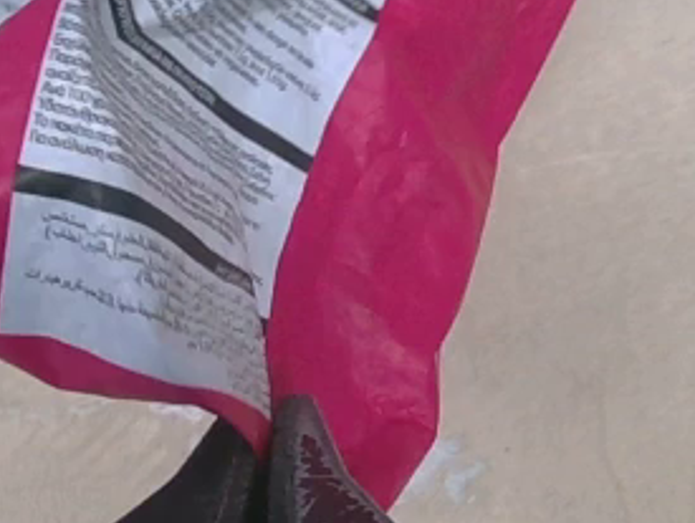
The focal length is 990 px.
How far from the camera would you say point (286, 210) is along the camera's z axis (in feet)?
0.542

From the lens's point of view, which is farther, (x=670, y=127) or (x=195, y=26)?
(x=670, y=127)

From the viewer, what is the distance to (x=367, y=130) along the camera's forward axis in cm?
17.6

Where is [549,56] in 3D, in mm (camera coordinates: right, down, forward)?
(45, -46, 222)

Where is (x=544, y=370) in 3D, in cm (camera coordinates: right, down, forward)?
(5.0, 2.8, 25.3)

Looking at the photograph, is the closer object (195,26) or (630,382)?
(195,26)

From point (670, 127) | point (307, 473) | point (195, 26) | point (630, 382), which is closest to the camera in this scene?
point (307, 473)

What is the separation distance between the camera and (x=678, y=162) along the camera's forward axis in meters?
0.235

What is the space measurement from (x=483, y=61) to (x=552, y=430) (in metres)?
0.107

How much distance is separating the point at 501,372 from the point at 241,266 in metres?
0.116

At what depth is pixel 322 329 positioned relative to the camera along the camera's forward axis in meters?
0.164

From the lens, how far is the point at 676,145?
9.20 inches

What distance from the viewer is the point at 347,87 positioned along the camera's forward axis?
174 millimetres

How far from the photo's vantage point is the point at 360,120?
17.5cm

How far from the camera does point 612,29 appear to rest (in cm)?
22.1

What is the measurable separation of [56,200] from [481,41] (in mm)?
99

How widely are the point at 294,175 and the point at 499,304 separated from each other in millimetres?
93

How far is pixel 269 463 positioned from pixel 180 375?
2.7 centimetres

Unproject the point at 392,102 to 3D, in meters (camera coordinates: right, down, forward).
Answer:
(0.008, -0.029, 0.179)

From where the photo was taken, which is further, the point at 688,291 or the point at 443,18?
the point at 688,291

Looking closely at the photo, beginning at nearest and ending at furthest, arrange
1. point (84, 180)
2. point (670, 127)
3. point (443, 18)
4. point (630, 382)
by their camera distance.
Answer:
point (84, 180)
point (443, 18)
point (670, 127)
point (630, 382)

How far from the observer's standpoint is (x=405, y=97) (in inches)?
7.12
